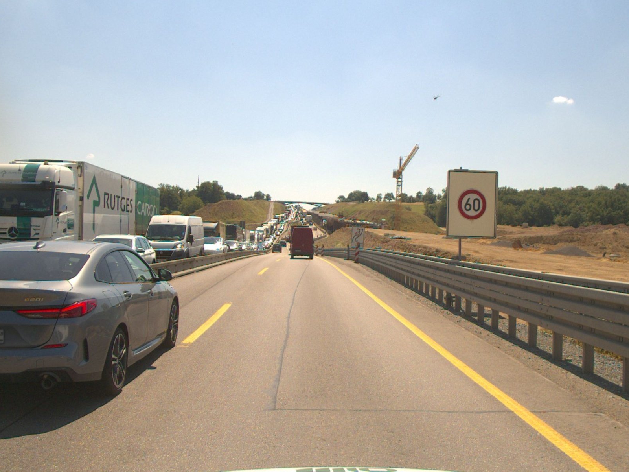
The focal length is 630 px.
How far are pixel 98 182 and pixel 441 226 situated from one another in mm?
15432

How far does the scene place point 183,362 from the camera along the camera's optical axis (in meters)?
7.78

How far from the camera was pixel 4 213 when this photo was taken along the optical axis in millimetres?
21163

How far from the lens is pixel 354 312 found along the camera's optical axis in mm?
13533

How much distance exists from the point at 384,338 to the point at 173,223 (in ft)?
71.3

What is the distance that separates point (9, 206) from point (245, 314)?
45.5 ft

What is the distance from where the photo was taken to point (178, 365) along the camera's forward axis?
7.55 meters

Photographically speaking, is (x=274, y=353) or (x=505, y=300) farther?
(x=505, y=300)

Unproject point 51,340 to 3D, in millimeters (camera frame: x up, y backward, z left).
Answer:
(-718, -4580, 1899)

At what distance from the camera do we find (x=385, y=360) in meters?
8.08

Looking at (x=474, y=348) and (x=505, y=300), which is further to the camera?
(x=505, y=300)

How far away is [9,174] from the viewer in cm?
2144

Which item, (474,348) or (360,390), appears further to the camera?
(474,348)

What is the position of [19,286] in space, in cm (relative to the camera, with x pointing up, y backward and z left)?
(-36, -475, 221)

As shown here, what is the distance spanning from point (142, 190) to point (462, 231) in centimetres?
2151

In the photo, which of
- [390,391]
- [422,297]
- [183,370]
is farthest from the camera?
[422,297]

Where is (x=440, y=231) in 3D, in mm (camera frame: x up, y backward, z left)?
(117, -15872, -3151)

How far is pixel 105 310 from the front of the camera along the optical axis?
5.62m

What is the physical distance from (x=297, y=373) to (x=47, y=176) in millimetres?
17090

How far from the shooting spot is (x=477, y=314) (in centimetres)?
1413

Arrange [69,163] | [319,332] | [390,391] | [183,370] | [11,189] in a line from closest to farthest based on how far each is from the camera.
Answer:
[390,391], [183,370], [319,332], [11,189], [69,163]

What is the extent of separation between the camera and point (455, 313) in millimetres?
14097

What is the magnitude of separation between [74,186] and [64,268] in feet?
62.6
